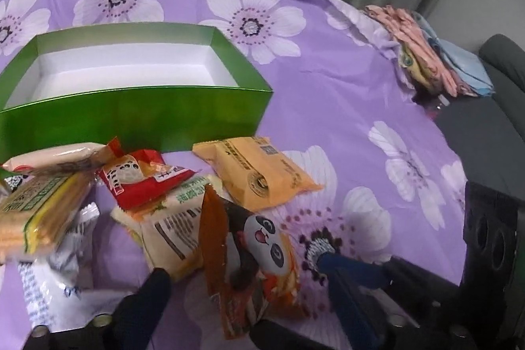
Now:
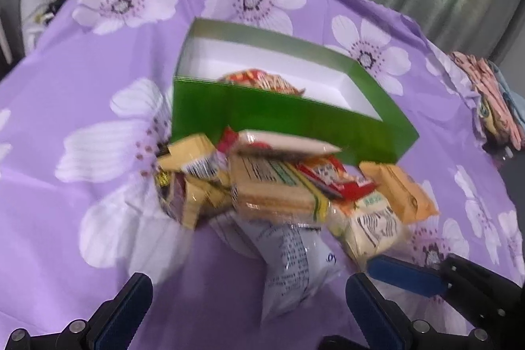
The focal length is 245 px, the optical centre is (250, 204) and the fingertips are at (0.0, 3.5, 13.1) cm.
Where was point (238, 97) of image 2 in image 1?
[35, 114]
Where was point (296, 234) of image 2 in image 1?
[28, 268]
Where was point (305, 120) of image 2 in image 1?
[108, 116]
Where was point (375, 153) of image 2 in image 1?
[217, 128]
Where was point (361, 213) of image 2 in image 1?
[162, 216]
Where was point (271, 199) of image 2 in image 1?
out of view
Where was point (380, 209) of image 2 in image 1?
[199, 203]
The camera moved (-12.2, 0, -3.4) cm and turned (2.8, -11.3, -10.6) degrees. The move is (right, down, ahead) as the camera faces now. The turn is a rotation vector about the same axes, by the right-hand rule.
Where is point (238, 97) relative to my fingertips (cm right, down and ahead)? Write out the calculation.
Same point in image 1: (35, 114)
Lens distortion: too large to triangulate
Depth by eye ≈ 18.0 cm
Right of the camera ≈ -1.0 cm
Down from the camera ≈ -8.5 cm
Offset = (right, down, depth) - fingertips = (-1.0, -8.5, 18.0) - (0.0, 3.5, 13.1) = (-1.0, -12.0, 4.9) cm
Between the fingers? no
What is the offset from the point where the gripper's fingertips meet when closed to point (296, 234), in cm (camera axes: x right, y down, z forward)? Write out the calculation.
Same point in image 1: (28, 268)
Lens distortion: too large to triangulate
Depth by eye ≈ 13.4 cm
Right of the camera = (x - centre x) * depth / focal length = (296 - 250) * 13.4 / 245 = 2.5 cm
Down from the camera = (y - centre y) * depth / focal length = (234 - 204) * 13.4 / 245 = 1.6 cm
Offset = (right, down, depth) - fingertips = (2.5, 1.6, 13.4) - (0.0, 3.5, 13.1) = (2.5, -1.9, 0.3) cm
Between the fingers? maybe
